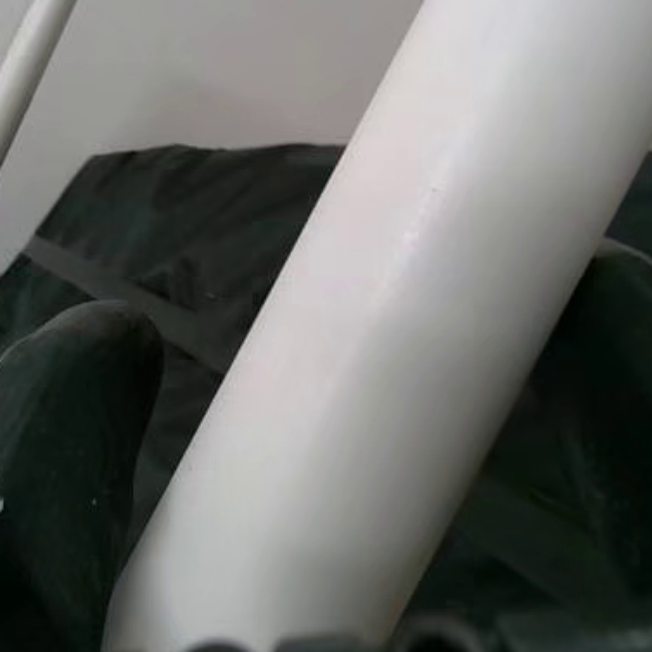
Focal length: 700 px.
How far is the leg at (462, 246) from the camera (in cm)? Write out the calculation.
Real span ≈ 3.0 cm
Endpoints: (332, 177), (566, 301)
Span in pixels = √((566 - 332)² + (301 - 177)²) = 265 px
Distance = focal length × real span / span in pixels = 700 × 3.0 / 265 = 7.9 cm
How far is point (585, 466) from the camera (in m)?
0.08
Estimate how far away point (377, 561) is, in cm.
7.5
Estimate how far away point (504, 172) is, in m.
0.07
